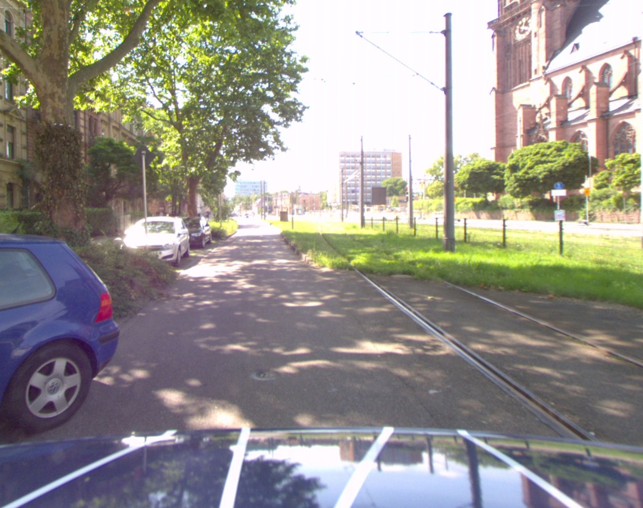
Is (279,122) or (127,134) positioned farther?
(127,134)

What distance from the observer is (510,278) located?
950 cm

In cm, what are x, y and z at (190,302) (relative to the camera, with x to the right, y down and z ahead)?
(-254, 93, 779)

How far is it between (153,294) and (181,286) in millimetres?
1553

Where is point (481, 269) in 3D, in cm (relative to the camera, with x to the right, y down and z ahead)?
(378, 32, 1132)

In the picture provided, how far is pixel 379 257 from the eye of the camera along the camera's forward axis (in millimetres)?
14239

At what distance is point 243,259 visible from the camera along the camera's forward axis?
14926 mm

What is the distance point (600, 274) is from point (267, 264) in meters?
8.42

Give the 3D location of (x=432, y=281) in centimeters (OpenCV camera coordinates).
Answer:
(233, 58, 1008)

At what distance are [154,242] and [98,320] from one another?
938 centimetres

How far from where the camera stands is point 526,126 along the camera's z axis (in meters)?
63.3

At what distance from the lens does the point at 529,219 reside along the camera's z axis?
5004 centimetres

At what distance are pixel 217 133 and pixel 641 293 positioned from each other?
20.3 metres

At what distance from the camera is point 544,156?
1882 inches

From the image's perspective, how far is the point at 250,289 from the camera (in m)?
9.13

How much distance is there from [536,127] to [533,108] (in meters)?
2.65

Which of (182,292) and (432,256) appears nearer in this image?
(182,292)

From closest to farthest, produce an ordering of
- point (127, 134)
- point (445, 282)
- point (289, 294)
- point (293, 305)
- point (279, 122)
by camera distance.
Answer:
point (293, 305)
point (289, 294)
point (445, 282)
point (279, 122)
point (127, 134)

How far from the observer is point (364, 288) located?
944 cm

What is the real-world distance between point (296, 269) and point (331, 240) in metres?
10.1

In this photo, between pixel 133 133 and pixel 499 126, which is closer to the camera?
pixel 133 133

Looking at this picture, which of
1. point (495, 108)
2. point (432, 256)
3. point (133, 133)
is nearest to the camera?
point (432, 256)

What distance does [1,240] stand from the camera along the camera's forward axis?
1414 centimetres
